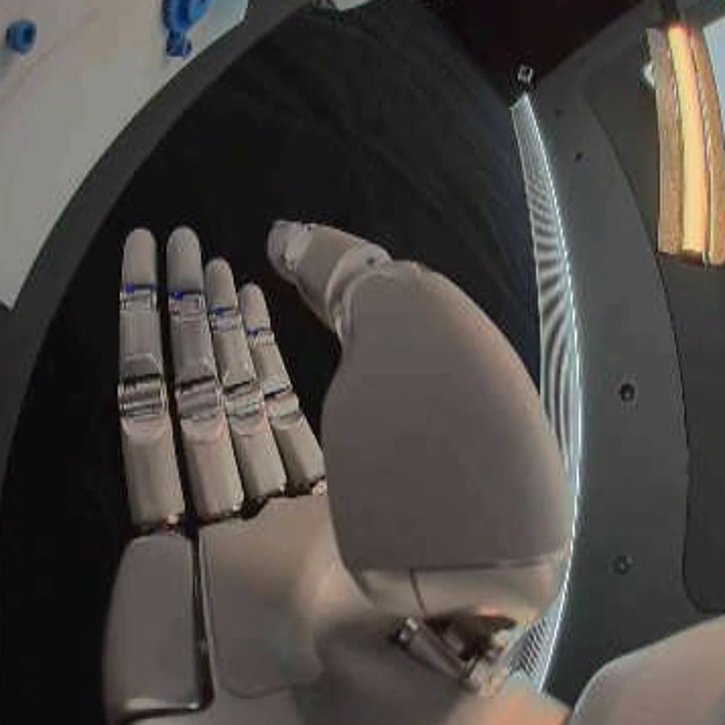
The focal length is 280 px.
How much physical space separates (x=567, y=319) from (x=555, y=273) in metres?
0.31

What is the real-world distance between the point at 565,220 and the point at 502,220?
2.163 ft

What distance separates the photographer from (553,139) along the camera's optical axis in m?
1.73

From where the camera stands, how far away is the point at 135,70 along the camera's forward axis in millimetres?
119

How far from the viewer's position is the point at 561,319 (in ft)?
5.25

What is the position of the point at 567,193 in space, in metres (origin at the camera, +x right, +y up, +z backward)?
(1.619, 0.993, -1.619)

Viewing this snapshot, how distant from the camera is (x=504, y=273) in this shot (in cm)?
144.9

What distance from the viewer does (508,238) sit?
154.7 centimetres

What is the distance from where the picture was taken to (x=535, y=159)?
1902 millimetres

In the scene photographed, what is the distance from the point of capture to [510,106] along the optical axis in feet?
7.17

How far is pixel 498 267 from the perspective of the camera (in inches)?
55.54

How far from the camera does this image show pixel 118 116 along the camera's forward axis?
13.3 centimetres

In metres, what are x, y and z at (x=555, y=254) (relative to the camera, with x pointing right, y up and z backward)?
(1.456, 0.605, -1.695)

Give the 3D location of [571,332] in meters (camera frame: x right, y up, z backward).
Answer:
(1.400, 0.132, -1.527)
